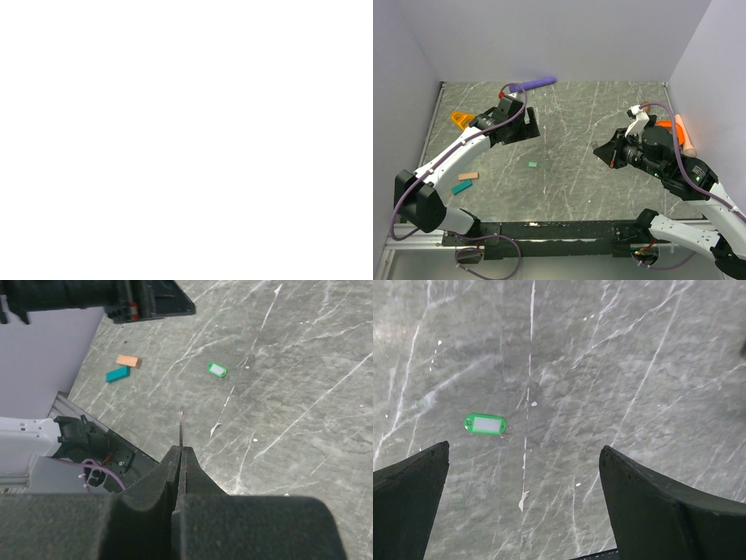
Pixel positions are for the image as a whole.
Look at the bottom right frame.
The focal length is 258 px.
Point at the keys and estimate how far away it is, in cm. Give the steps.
Position in the image: (484, 423)
Edge pixels: (464, 421), (506, 427)
Size in pixels = √((506 - 464)² + (427 - 421)²) = 42 px
Real size ≈ 5.0 cm
Distance from the camera = focal length · real size / size in pixels = 258 · 5.0 / 42 = 30.7 cm
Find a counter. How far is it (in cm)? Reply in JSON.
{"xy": [651, 357], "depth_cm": 36.5}
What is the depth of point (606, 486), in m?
0.13
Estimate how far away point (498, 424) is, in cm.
31.0
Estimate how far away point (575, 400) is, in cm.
34.1
